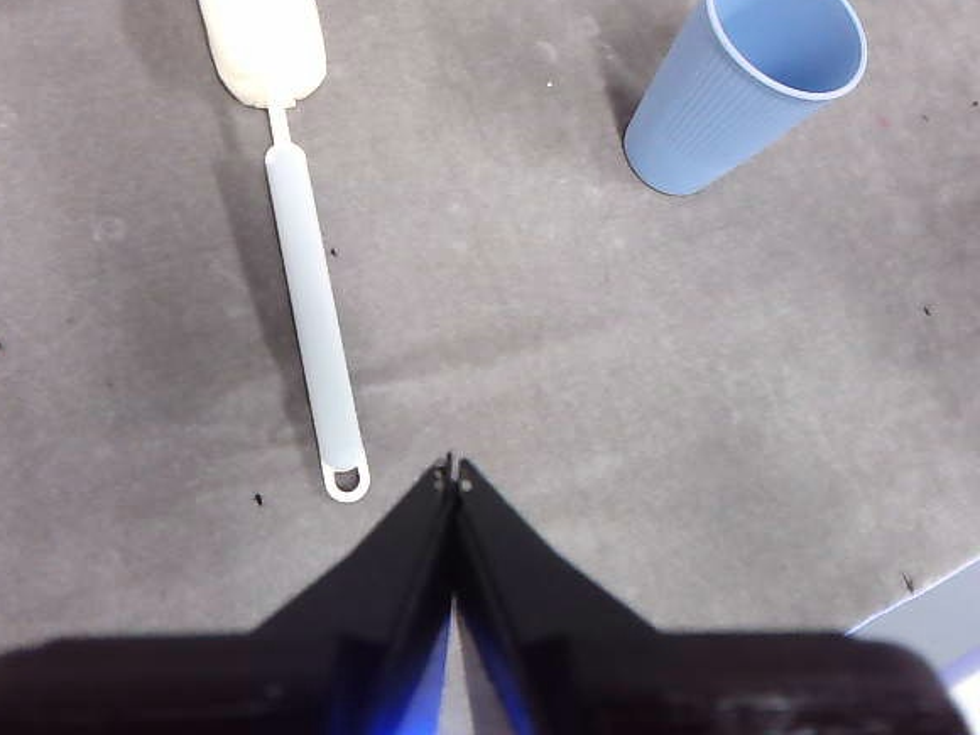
Query: If you average the pixel positions of the cup and the handle, is the result to the right or left of the handle?
1: left
2: right
Result: 2: right
Query: If I nudge the cup away from the handle, which way does it travel in the photo, left or right?
1: left
2: right
Result: 2: right
